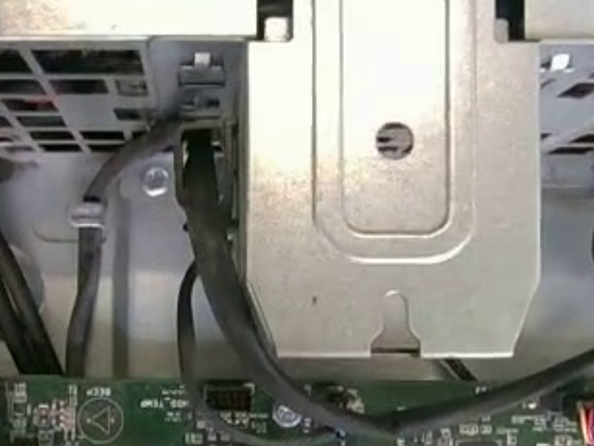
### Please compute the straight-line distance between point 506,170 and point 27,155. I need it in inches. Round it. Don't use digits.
five inches

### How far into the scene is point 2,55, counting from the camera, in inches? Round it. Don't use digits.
five inches

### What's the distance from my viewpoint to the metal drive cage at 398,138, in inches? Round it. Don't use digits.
five inches

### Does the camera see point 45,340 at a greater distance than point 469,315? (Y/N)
Y

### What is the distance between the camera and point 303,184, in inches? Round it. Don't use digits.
five inches

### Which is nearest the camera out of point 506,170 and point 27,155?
point 506,170

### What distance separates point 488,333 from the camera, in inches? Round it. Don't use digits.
five inches

